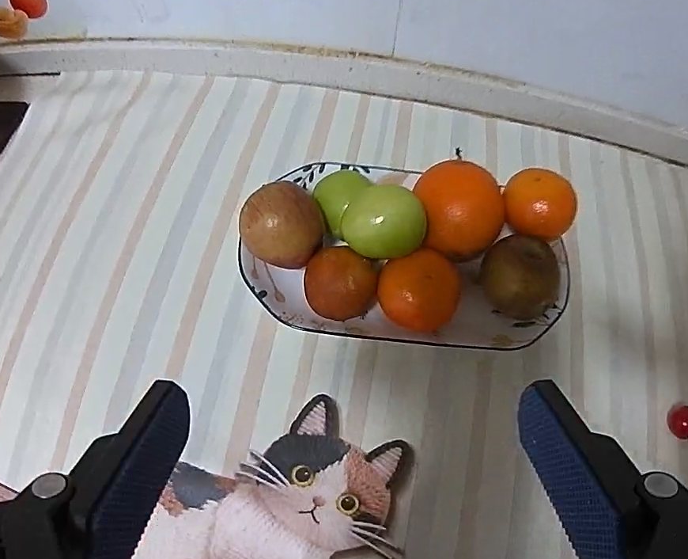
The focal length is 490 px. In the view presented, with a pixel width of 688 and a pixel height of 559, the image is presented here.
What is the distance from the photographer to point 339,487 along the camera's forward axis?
328 millimetres

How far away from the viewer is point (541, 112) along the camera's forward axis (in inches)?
18.67

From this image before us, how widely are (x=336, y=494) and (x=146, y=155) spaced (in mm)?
361

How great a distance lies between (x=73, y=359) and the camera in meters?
0.357

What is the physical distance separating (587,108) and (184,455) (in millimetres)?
511

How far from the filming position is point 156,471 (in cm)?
9.3

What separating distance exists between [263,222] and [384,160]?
0.170 meters

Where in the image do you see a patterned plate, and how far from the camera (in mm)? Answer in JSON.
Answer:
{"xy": [532, 330], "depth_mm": 362}

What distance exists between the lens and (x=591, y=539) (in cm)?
7.2

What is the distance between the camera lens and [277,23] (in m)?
0.443

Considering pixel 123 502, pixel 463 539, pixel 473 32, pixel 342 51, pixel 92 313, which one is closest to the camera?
pixel 123 502

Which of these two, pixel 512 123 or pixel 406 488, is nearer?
pixel 406 488

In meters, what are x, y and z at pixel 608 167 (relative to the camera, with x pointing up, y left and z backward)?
(0.121, -0.293, -0.470)

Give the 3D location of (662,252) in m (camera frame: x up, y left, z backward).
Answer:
(0.023, -0.331, -0.426)

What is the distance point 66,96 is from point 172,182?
8.60 inches

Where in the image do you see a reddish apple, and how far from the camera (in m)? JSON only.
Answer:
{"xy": [281, 223], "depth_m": 0.339}

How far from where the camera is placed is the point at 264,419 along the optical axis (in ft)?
1.143

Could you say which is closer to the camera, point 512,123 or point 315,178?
point 315,178

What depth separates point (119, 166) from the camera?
444mm

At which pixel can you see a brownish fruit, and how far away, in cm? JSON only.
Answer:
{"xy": [521, 275], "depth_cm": 34.1}
